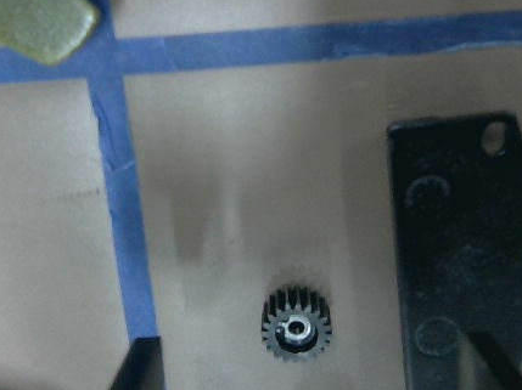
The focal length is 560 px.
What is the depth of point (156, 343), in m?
0.144
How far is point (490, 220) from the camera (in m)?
0.159
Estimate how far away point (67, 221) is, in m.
0.172
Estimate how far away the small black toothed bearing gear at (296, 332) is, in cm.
16.9
